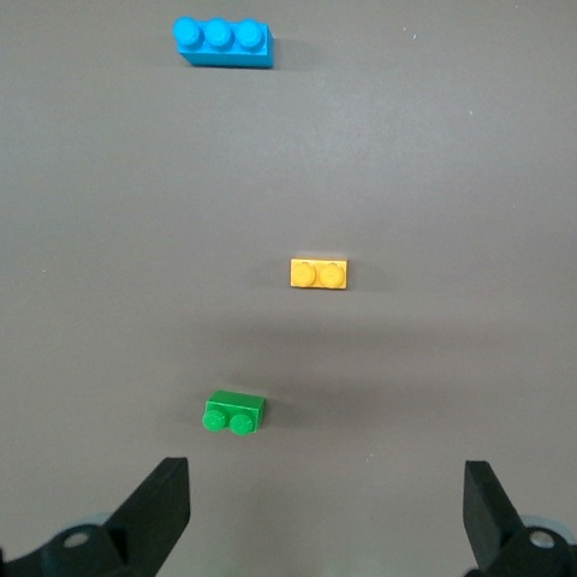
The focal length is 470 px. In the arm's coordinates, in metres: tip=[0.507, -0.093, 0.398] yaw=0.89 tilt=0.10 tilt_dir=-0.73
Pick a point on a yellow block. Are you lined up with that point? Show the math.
Yellow block: at (310, 273)
Going straight down, the gripper lands at: (351, 282)
Gap right in the image ~ -0.044 m
Gap up in the image ~ 0.017 m
Image right, in the arm's axes = (cos(yaw), sin(yaw)) = (cos(0.89), sin(0.89)) = (0.629, 0.777)
Image up, in the arm's axes = (-sin(yaw), cos(yaw)) = (-0.777, 0.629)
Move = gap right * image right + gap up * image up = -0.044 * (0.629, 0.777) + 0.017 * (-0.777, 0.629) = (-0.041, -0.023) m
Goal = tip + move = (0.507, -0.093) + (-0.041, -0.023) = (0.466, -0.116) m
Length of the move = sqrt((-0.041)**2 + (-0.023)**2) = 0.047 m
Lined up (within 0.02 m)? 0.047 >= 0.02, so no
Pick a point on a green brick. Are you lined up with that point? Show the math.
Green brick: at (238, 411)
Going straight down, the gripper lands at: (351, 282)
Gap right in the image ~ -0.133 m
Gap up in the image ~ -0.142 m
Image right, in the arm's axes = (cos(yaw), sin(yaw)) = (cos(0.89), sin(0.89)) = (0.629, 0.777)
Image up, in the arm's axes = (-sin(yaw), cos(yaw)) = (-0.777, 0.629)
Move = gap right * image right + gap up * image up = -0.133 * (0.629, 0.777) + (-0.142) * (-0.777, 0.629) = (0.027, -0.193) m
Goal = tip + move = (0.507, -0.093) + (0.027, -0.193) = (0.534, -0.286) m
Length of the move = sqrt(0.027**2 + (-0.193)**2) = 0.195 m
Lined up (within 0.02 m)? 0.195 >= 0.02, so no
